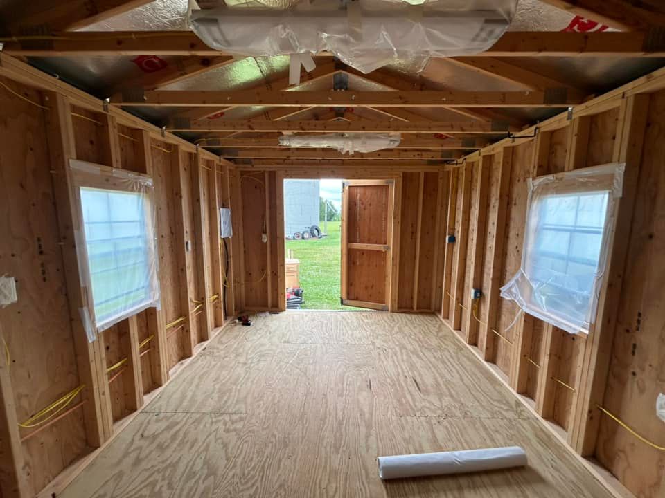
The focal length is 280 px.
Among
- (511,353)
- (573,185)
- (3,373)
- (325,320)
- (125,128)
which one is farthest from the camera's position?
(325,320)

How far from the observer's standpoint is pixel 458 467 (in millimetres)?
1726

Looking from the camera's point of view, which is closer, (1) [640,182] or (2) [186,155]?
(1) [640,182]

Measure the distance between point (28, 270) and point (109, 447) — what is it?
1.32 meters

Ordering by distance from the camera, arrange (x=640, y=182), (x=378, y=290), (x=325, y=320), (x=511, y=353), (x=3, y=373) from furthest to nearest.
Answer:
(x=378, y=290)
(x=325, y=320)
(x=511, y=353)
(x=640, y=182)
(x=3, y=373)

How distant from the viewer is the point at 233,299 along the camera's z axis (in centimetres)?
438

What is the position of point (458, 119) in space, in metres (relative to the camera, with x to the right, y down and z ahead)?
(1.33, -1.38, 2.92)

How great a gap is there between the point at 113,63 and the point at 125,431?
8.37 ft

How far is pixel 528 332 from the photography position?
2451 mm

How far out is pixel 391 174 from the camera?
4422 millimetres

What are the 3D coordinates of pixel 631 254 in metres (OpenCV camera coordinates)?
(1.75, 0.03, 1.61)

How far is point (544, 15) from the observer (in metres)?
1.47

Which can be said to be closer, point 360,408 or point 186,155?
point 360,408

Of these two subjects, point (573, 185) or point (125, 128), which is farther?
point (125, 128)

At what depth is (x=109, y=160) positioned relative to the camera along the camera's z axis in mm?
1998

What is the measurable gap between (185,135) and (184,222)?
0.96 meters

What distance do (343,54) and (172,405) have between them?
112 inches

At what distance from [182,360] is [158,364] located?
20.1 inches

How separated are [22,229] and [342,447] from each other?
2326mm

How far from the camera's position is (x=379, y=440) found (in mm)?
1979

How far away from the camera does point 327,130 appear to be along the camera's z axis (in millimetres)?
2596

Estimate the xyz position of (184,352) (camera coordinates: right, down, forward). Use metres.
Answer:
(-1.66, 1.16, 3.09)

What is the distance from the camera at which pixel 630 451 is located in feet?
5.24
